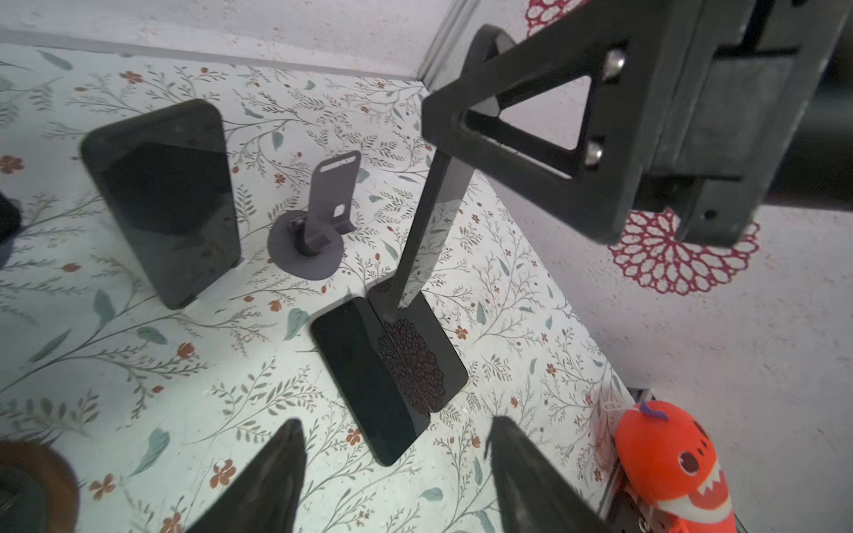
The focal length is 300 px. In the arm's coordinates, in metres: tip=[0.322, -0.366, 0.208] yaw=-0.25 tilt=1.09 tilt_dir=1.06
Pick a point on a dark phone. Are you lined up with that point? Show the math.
Dark phone: at (155, 158)
Where the gripper would land if it went straight down: (288, 455)
Offset right in the image ≈ -0.116 m
Offset up in the image ≈ 0.125 m
Image right, in the arm's axes = (cos(yaw), sin(yaw)) = (cos(-0.25), sin(-0.25)) = (0.969, -0.247)
Image up, in the arm's axes = (-sin(yaw), cos(yaw)) = (0.247, 0.969)
Move = offset right × image right + offset up × image up = -0.116 × (0.969, -0.247) + 0.125 × (0.247, 0.969) = (-0.082, 0.150) m
Target = tip + move = (0.322, -0.366) + (-0.082, 0.150) = (0.240, -0.216) m
Length of the move = √((-0.082)² + 0.150²) = 0.171 m
Lined up (within 0.02 m)? 0.171 ≥ 0.02, so no
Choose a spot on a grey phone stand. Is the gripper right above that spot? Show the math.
Grey phone stand: at (309, 230)
Where the gripper would land if it went straight down: (288, 455)
Offset right in the image ≈ -0.022 m (measured parallel to the ground, though from here the point appears right of the landing spot)
Offset up in the image ≈ 0.168 m
Image right, in the arm's axes = (cos(yaw), sin(yaw)) = (cos(-0.25), sin(-0.25)) = (0.969, -0.247)
Image up, in the arm's axes = (-sin(yaw), cos(yaw)) = (0.247, 0.969)
Move = offset right × image right + offset up × image up = -0.022 × (0.969, -0.247) + 0.168 × (0.247, 0.969) = (0.020, 0.168) m
Target = tip + move = (0.322, -0.366) + (0.020, 0.168) = (0.342, -0.198) m
Length of the move = √(0.020² + 0.168²) = 0.169 m
Lined up (within 0.02 m)? 0.169 ≥ 0.02, so no
